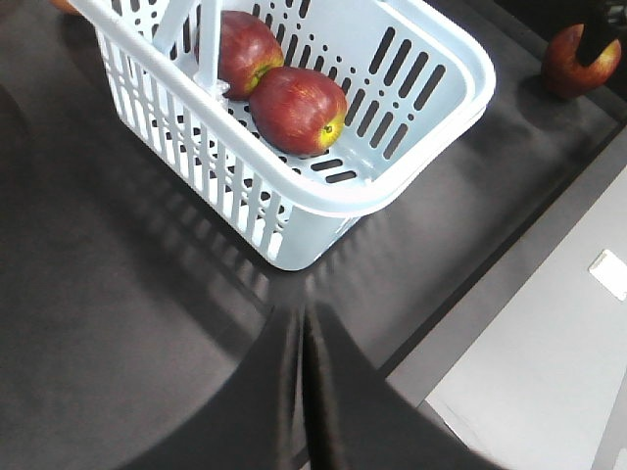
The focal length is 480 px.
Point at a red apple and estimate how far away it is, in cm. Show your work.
Position in the image: (299, 107)
Opposite edges: (259, 84), (338, 136)
Apparent span = √((338 - 259)² + (136 - 84)²) = 95 px
Actual span ≈ 7.5 cm
Distance from the camera = focal length × actual span / apparent span = 480 × 7.5 / 95 = 37.9 cm
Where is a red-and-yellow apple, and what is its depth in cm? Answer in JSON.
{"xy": [251, 51], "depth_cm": 39.4}
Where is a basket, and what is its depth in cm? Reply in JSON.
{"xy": [414, 75], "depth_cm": 38.5}
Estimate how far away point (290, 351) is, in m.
0.092
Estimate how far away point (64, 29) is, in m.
0.466
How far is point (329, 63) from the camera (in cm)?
42.0
